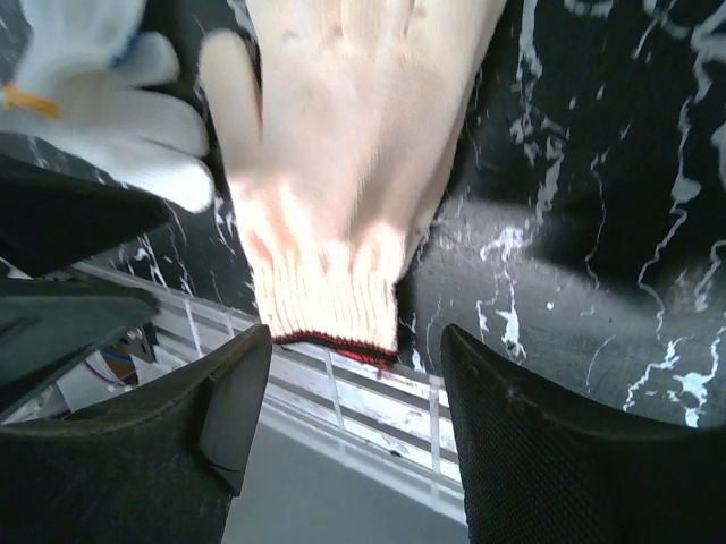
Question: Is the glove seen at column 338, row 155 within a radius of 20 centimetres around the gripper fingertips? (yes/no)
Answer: Yes.

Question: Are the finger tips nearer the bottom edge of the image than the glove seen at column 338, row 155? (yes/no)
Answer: Yes.

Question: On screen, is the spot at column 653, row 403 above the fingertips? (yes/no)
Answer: No.

